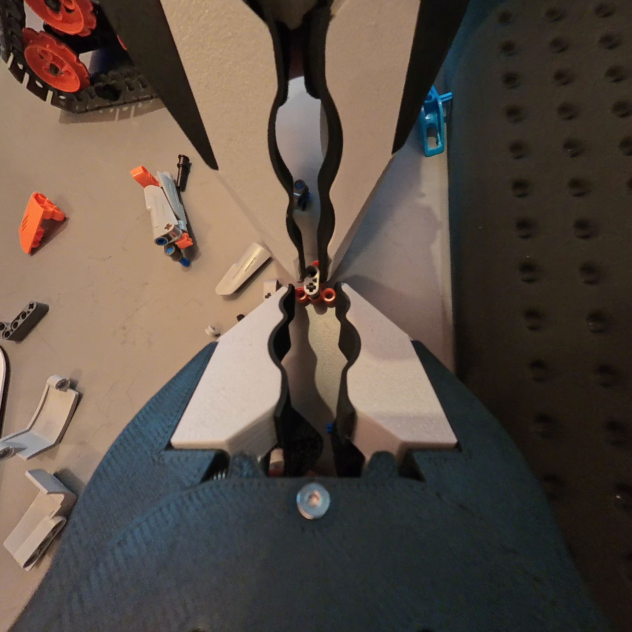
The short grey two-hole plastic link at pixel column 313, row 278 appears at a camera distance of 13.5 cm.
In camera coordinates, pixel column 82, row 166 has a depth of 20.9 cm.
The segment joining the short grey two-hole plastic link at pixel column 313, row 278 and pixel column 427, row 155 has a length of 10.8 cm.
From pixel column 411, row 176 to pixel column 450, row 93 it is 4.8 cm.
